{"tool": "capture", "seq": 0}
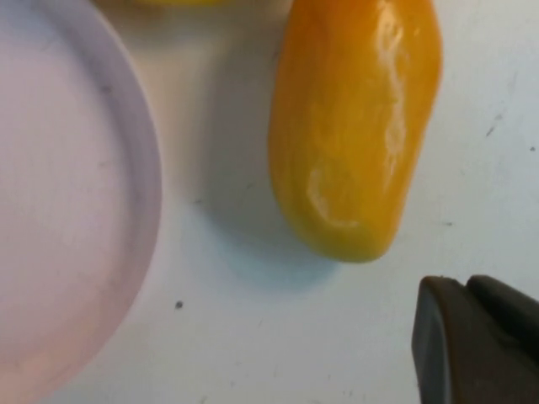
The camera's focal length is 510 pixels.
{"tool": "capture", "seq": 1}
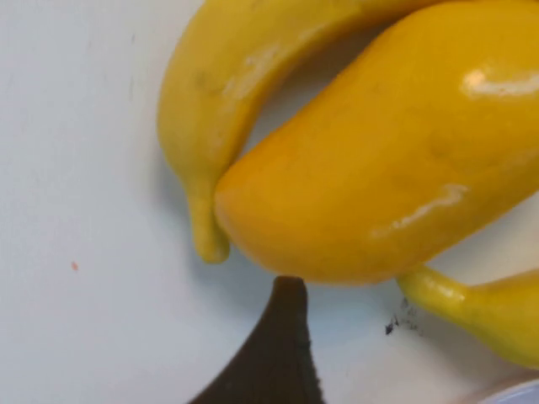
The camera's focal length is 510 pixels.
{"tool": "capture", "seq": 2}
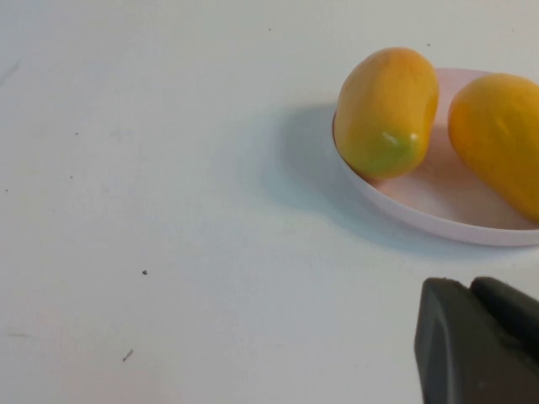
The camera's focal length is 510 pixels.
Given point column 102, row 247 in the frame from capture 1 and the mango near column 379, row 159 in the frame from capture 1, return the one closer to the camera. The mango near column 379, row 159 in the frame from capture 1.
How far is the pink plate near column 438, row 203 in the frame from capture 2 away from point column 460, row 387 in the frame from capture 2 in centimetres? 26.1cm.
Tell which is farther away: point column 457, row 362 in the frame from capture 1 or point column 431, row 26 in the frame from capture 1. Point column 457, row 362 in the frame from capture 1.
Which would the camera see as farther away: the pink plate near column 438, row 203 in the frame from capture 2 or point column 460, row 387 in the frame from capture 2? The pink plate near column 438, row 203 in the frame from capture 2.
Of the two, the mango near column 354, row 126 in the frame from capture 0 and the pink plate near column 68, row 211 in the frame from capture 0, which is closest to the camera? The mango.
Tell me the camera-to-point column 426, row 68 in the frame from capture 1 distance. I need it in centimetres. 12.8cm.
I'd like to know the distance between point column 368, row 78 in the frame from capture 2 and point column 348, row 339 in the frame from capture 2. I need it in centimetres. 15.4cm.
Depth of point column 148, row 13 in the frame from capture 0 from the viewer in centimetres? 21.9cm.
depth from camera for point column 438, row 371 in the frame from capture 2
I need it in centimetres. 9.9cm.
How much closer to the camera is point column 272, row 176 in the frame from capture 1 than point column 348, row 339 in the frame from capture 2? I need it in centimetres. 9.9cm.
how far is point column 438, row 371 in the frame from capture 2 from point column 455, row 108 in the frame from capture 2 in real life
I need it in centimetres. 24.7cm.
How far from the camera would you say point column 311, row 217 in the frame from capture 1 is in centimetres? 14.2cm.
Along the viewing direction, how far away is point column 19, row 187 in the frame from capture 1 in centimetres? 21.7cm.
